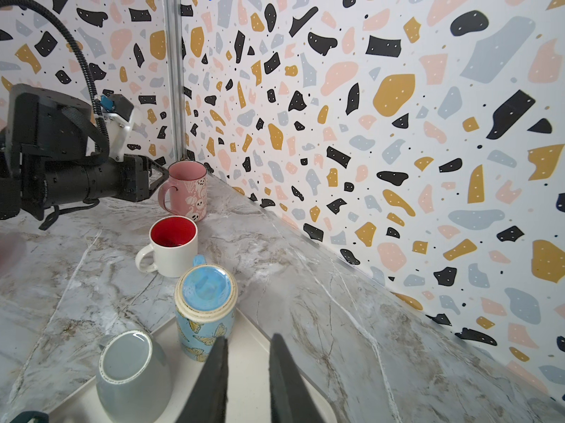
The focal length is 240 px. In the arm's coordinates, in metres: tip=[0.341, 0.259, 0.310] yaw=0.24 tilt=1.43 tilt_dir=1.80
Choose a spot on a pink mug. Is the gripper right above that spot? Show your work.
Pink mug: pixel (184, 185)
Going straight down, the gripper lands: below the picture
Error right in the picture: about -0.123 m
Error up in the picture: about 0.398 m
Picture right, in the arm's axes = (cos(yaw), sin(yaw)) = (cos(0.24), sin(0.24)) = (0.971, 0.238)
Picture up, in the arm's axes = (-sin(yaw), cos(yaw)) = (-0.238, 0.971)
Move = error right * picture right + error up * picture up = -0.123 * (0.971, 0.238) + 0.398 * (-0.238, 0.971) = (-0.214, 0.357) m
New position = tip + move = (0.341, 0.259) + (-0.214, 0.357) = (0.127, 0.616) m
Length of the move = sqrt((-0.214)^2 + 0.357^2) = 0.416 m
Lined up (within 0.02 m)? 0.416 >= 0.02, so no
